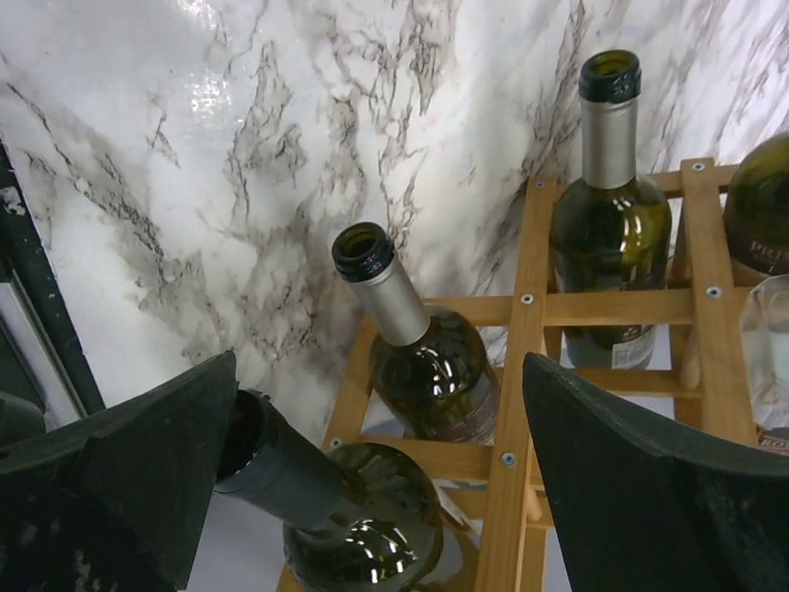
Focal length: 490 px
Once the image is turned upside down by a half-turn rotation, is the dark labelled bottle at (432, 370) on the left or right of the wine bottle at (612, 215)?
right

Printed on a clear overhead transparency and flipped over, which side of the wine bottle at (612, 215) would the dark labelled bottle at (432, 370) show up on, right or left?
right

